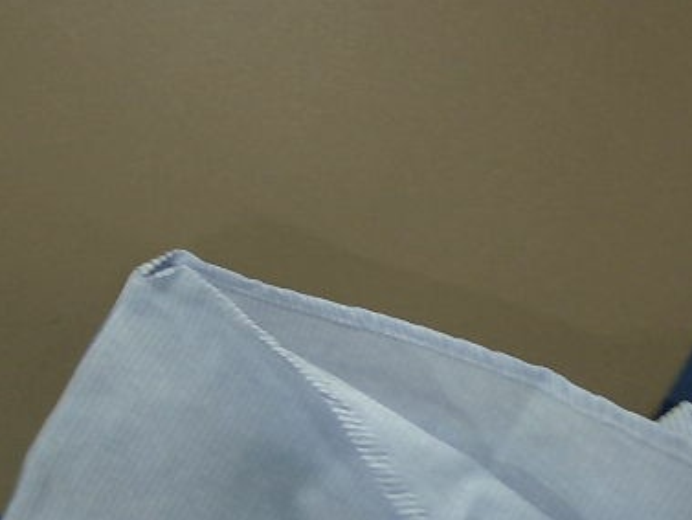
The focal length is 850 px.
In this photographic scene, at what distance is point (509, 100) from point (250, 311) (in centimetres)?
11.7

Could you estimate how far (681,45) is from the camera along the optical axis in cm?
28.6

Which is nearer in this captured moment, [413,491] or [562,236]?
[413,491]

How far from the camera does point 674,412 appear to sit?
0.874ft

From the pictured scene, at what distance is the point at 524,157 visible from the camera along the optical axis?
0.293 metres

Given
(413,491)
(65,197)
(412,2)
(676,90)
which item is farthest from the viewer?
(65,197)

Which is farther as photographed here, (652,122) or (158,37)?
(158,37)

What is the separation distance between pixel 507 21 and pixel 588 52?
3.0 cm

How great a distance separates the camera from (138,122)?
323 mm

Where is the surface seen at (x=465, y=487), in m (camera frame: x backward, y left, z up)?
(-0.260, -0.037, -0.071)

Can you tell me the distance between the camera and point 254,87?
31.5 centimetres

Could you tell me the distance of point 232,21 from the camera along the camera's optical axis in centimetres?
31.9

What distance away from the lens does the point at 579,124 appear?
29.0cm

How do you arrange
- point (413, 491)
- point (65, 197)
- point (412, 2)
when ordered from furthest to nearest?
point (65, 197) → point (412, 2) → point (413, 491)

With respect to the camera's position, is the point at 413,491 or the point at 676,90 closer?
the point at 413,491

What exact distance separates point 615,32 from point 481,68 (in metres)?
0.047

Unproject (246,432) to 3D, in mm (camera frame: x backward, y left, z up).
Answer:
(-291, 34, -59)

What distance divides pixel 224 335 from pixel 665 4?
0.619 feet

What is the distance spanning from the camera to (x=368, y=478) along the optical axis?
0.888 feet

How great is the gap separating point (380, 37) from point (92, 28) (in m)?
0.111

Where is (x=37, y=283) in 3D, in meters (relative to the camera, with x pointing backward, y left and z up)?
(-0.325, 0.116, -0.009)

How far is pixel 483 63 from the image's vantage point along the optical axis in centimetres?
29.9

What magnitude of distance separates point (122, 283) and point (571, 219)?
0.163m
